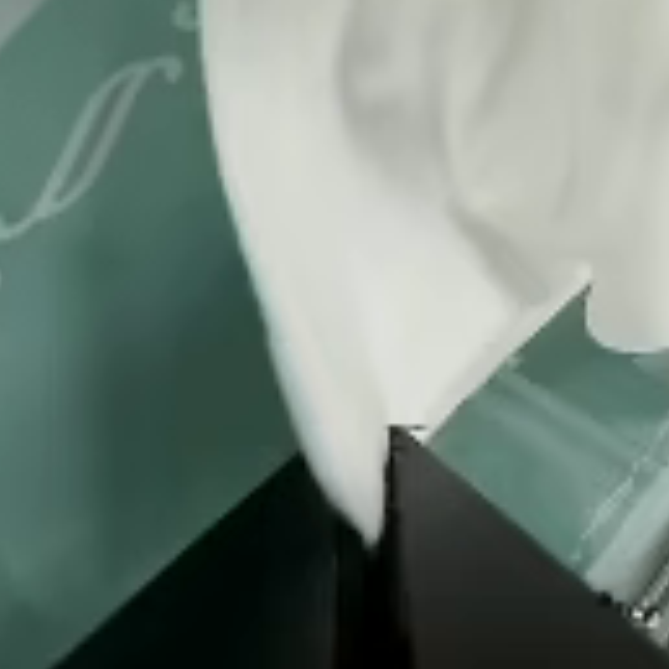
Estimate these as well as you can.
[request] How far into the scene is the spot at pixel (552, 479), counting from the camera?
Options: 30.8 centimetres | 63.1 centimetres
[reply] 30.8 centimetres
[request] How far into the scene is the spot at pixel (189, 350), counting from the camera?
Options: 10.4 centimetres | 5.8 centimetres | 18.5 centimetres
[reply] 18.5 centimetres
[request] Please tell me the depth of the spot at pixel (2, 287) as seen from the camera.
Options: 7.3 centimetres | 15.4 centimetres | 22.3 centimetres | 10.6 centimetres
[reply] 15.4 centimetres
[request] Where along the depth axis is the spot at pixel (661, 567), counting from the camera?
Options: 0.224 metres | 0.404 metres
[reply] 0.404 metres
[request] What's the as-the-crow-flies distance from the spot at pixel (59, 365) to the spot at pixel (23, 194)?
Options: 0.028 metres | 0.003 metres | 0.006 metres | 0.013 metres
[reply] 0.028 metres
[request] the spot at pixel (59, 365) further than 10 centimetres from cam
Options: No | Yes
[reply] Yes
